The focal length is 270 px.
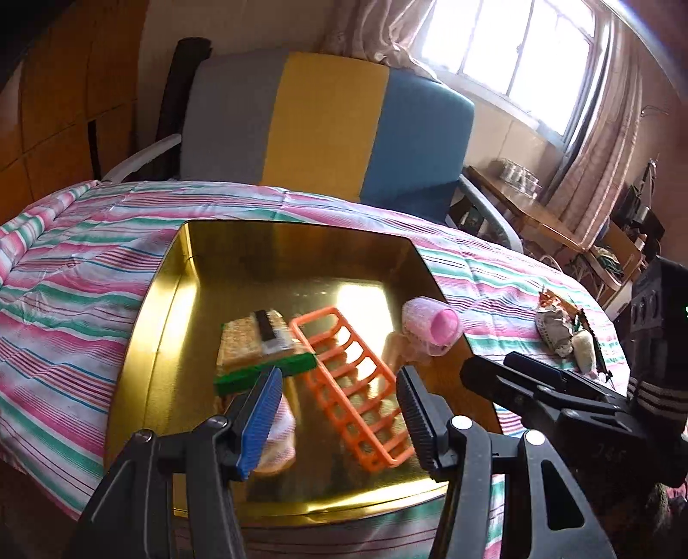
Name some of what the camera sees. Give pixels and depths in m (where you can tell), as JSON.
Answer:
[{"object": "pink hair roller", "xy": [432, 329], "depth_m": 0.207}, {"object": "cracker packet", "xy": [258, 340]}, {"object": "orange plastic rack", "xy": [353, 387]}, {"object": "crumpled snack bag", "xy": [555, 331], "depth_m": 0.312}, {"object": "bright window", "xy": [512, 47]}, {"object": "shallow gold tin container", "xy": [172, 310], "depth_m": 0.229}]

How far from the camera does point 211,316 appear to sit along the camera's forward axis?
0.787 feet

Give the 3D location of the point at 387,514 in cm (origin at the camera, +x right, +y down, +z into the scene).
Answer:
(3.6, 15.7, 14.5)

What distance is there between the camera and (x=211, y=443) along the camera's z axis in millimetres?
64

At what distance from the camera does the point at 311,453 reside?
177mm

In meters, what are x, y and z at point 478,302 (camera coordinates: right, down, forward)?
(0.204, 0.004, 0.347)

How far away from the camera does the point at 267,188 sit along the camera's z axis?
441mm

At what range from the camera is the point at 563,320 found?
30.3cm

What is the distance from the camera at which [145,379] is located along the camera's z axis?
166mm

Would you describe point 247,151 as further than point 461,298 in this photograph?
Yes

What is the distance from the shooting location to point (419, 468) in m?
0.179

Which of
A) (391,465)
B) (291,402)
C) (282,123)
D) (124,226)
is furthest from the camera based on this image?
(282,123)

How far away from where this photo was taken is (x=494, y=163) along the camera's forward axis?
3.643ft

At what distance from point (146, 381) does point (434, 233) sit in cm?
49.1

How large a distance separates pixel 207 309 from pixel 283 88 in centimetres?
89.1

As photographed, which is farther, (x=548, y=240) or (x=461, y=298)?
(x=548, y=240)

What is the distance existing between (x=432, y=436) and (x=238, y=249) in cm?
28.3

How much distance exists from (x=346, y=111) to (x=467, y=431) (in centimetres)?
98.7
